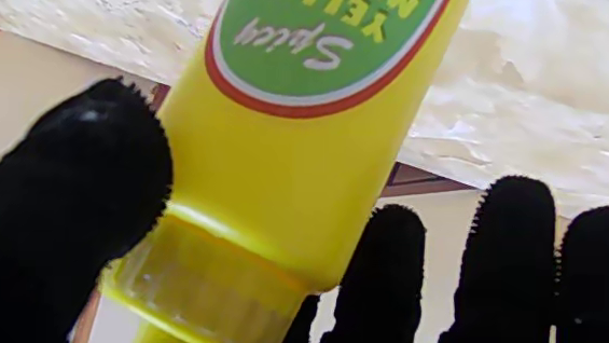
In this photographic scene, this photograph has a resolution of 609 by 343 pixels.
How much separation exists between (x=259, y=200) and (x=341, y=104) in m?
0.024

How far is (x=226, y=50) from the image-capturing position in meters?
0.112

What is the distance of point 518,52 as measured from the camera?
0.734ft

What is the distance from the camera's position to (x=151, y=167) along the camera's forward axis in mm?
84

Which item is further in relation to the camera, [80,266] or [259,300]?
[259,300]

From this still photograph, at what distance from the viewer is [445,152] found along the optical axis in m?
0.345

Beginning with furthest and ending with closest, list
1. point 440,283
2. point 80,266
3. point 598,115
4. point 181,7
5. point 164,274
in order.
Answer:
point 440,283, point 181,7, point 598,115, point 164,274, point 80,266

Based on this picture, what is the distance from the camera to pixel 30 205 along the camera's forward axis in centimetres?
6.9

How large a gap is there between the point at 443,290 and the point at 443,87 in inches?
5.97

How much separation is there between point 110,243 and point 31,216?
1.1 centimetres

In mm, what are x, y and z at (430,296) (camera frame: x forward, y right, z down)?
(372, 80, 80)

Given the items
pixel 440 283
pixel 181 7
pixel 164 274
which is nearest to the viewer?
pixel 164 274

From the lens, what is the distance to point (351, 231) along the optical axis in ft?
0.353

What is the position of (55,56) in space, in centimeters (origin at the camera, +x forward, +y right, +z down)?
(47.8, -20.1, -9.1)

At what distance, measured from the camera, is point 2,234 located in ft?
0.213

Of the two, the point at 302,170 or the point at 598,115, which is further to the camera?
the point at 598,115

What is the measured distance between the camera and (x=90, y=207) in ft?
0.239

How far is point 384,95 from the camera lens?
4.51 inches

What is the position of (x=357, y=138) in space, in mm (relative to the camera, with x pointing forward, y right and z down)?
(111, 10, -6)

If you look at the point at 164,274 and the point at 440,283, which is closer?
the point at 164,274

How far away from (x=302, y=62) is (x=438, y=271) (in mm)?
292
